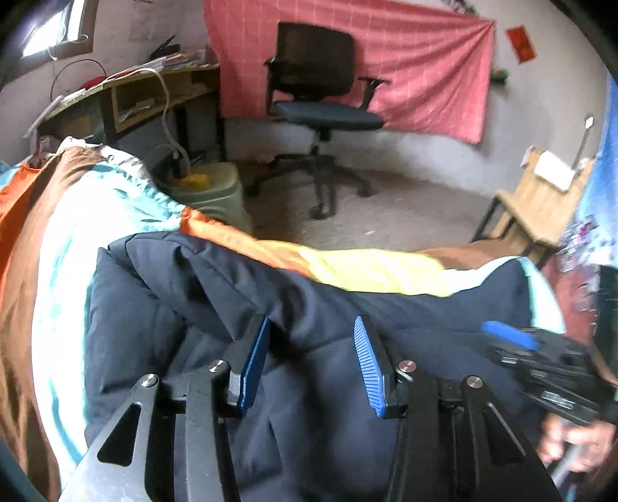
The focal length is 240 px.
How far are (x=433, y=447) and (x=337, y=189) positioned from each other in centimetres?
139.0

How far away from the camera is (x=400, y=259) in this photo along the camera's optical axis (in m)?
0.327

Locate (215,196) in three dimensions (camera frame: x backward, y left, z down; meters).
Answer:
(-0.657, 0.284, -0.193)

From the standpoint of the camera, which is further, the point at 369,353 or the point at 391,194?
the point at 391,194

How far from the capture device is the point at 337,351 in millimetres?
134

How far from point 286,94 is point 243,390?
55.02 inches

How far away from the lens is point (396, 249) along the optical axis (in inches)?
41.29

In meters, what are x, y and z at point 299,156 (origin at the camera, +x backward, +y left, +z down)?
(-1.314, 0.063, -0.618)

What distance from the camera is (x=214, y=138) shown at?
1.390 m

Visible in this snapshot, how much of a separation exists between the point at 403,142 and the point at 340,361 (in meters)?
1.702

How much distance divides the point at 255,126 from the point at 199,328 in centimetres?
154.9

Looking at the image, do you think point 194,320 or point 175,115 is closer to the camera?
point 194,320

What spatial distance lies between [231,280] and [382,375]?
0.335 feet

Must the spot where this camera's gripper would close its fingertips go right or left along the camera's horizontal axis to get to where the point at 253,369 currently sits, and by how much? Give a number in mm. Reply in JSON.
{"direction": "left", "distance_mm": 21}

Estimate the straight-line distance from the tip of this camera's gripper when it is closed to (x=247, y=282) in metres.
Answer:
0.044

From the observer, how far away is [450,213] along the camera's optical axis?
1350 millimetres

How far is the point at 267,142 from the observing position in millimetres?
1440

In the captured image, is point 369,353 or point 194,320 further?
point 194,320

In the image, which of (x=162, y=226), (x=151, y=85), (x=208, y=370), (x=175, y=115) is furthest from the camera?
(x=175, y=115)

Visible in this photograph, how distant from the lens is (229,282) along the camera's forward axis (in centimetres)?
13.7

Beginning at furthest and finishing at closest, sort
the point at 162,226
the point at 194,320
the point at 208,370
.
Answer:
the point at 162,226 > the point at 194,320 > the point at 208,370

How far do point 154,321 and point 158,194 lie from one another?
33.1 cm

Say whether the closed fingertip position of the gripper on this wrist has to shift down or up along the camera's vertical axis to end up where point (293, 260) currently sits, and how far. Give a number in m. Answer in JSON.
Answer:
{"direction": "up", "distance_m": 0.035}

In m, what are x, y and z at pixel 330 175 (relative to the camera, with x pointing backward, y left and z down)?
(-1.455, -0.135, -0.543)

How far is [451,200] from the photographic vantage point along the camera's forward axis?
4.903 ft

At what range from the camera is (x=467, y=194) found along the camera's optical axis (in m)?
1.619

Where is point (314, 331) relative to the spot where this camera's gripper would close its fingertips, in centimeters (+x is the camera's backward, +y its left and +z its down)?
(-0.7, -0.3, 0.8)
